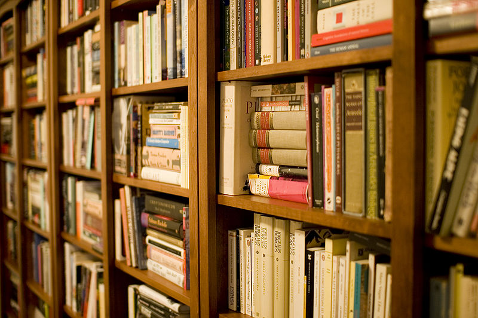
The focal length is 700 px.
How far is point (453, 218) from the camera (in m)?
1.096
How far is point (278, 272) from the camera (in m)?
1.425
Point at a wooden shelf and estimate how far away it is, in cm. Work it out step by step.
Location: (309, 64)
Opposite edges: (217, 79), (391, 52)
Size in the image = sqrt((391 - 217)^2 + (79 - 52)^2) = 176 px
Physical size ≈ 31.9 cm
Distance = focal length * physical size / size in the image = 700 * 31.9 / 176 = 126.9 cm
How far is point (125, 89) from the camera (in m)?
1.855
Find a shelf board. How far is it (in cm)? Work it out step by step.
Location: (307, 214)
Opposite edges: (217, 196), (391, 231)
Size in the image = sqrt((391 - 217)^2 + (231 - 196)^2) = 177 px
Physical size ≈ 32.8 cm
Distance = focal length * physical size / size in the image = 700 * 32.8 / 177 = 129.7 cm
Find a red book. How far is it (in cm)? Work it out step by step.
Location: (353, 33)
Opposite edges: (311, 41), (392, 25)
Size in the image = sqrt((392 - 311)^2 + (41 - 25)^2) = 83 px
Physical size ≈ 14.3 cm
Distance = focal length * physical size / size in the image = 700 * 14.3 / 83 = 120.6 cm
